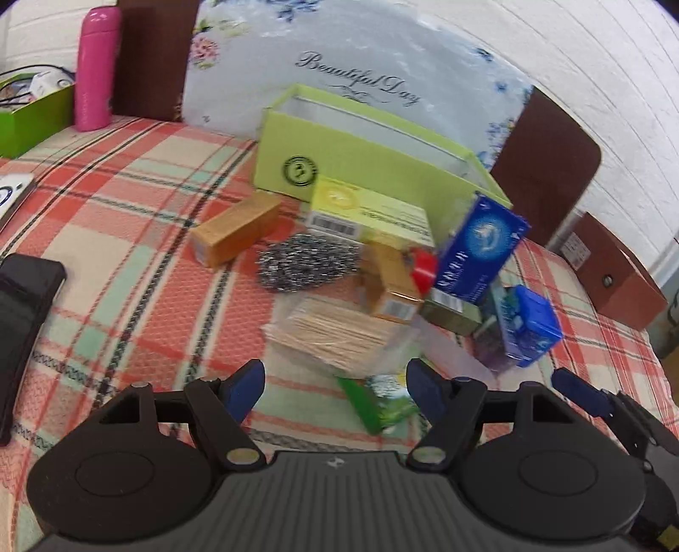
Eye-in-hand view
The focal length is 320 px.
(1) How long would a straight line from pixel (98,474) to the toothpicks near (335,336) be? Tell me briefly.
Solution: It comes to 187mm.
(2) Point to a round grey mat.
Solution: The camera can't see the round grey mat from here.
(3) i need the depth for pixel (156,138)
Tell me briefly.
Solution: 335mm or so.
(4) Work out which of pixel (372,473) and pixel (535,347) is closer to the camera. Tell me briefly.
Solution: I'd say pixel (372,473).
